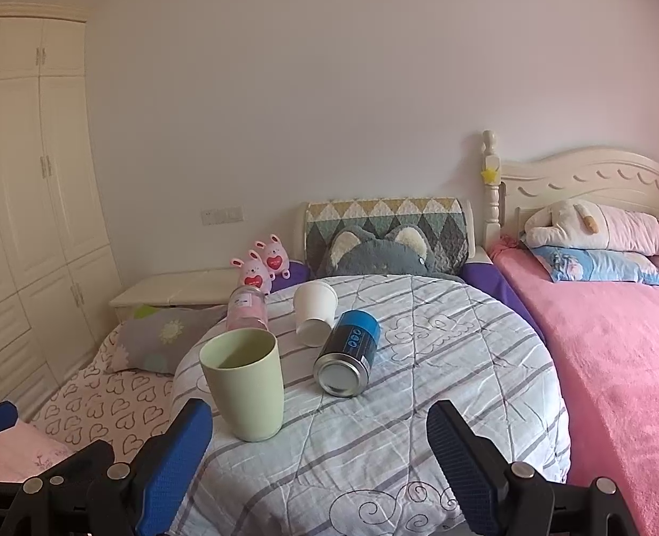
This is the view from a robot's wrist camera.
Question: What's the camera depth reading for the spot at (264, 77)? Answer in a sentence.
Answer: The distance between the lens and the spot at (264, 77) is 136 centimetres.

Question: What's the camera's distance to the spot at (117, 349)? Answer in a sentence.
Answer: Looking through the camera, the spot at (117, 349) is about 120 centimetres away.

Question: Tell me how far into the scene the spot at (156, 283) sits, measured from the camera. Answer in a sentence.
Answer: Looking through the camera, the spot at (156, 283) is about 171 centimetres away.

